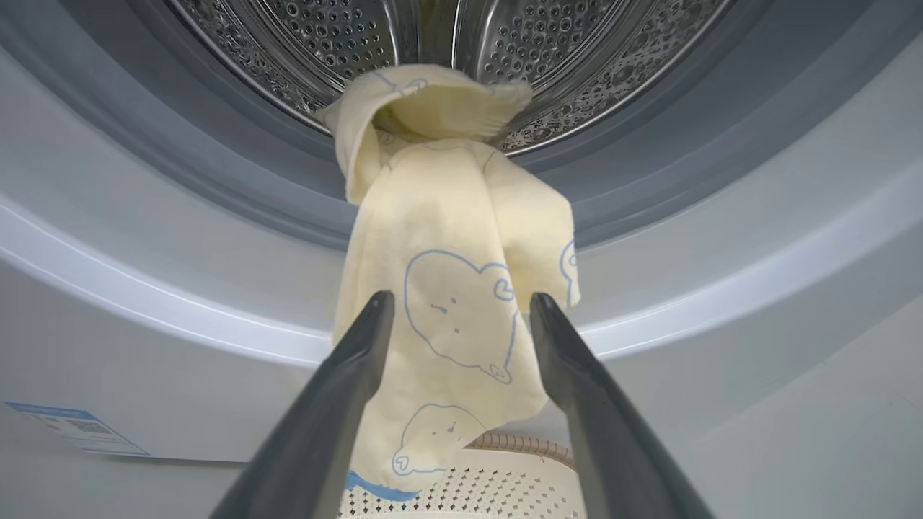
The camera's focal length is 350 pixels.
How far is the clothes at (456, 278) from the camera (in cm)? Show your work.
True size ≈ 11.0 cm
Edge pixels: (340, 286), (577, 271)
Size in pixels = √((577 - 340)² + (286 - 271)²) = 237 px
Distance = focal length × true size / size in pixels = 350 × 11.0 / 237 = 16.2 cm
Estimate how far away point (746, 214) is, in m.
0.170
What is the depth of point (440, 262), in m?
0.153
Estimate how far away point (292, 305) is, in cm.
19.7
